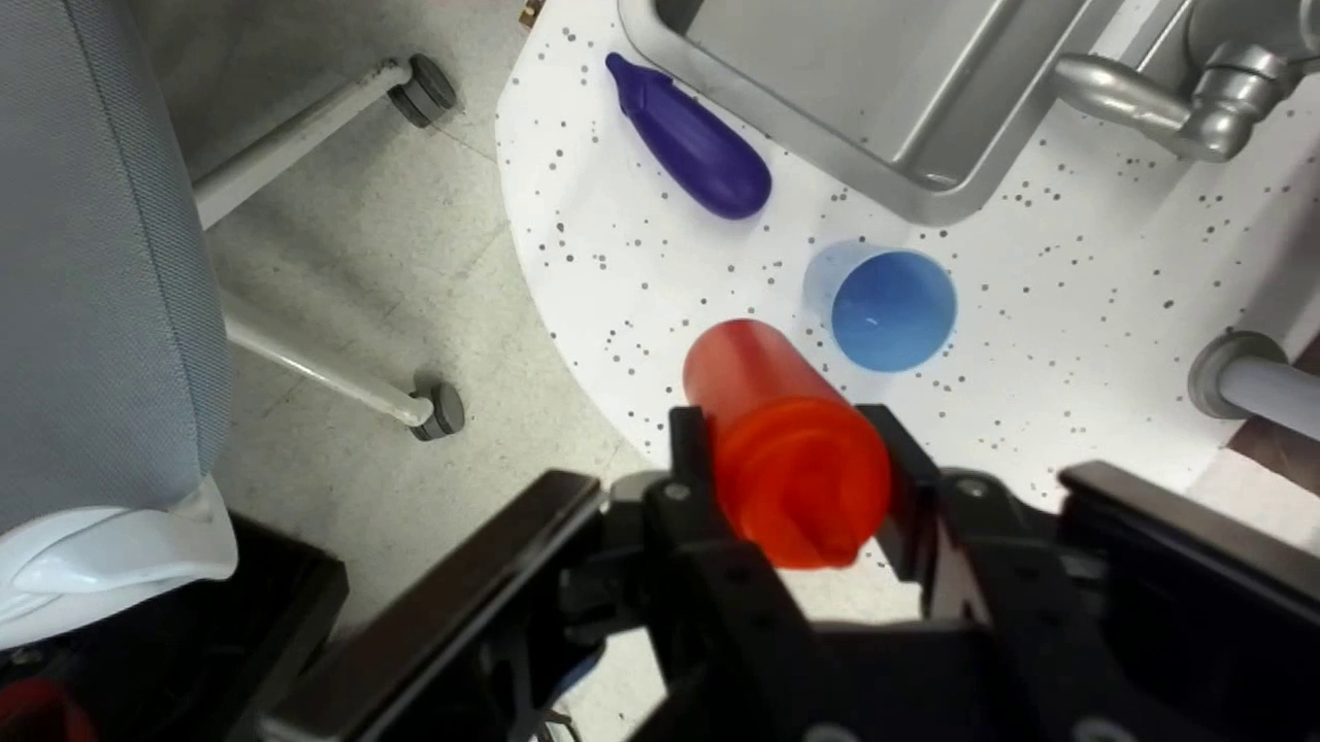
- Viewing this photo the right way up, on which side of the purple toy eggplant does the blue cup appear: right or left?
[A] right
[B] left
- [A] right
- If a robot misplaced the blue cup onto the purple toy eggplant's location, which direction in the image fixes it, left or right?
[A] right
[B] left
- [A] right
- If a second camera were placed far out along the first camera's view direction, facing back at it, which object would it see as more distant, the blue cup or the bottle at <753, 365>?
[A] the bottle
[B] the blue cup
- [A] the bottle
- With depth measured from the camera, does `depth(the bottle at <753, 365>) < depth(the purple toy eggplant)` hold?
[A] no
[B] yes
- [B] yes
- If the photo were read like a map with north at the top, which of the purple toy eggplant or the bottle at <753, 365> would be further south?
[A] the purple toy eggplant
[B] the bottle
- [B] the bottle
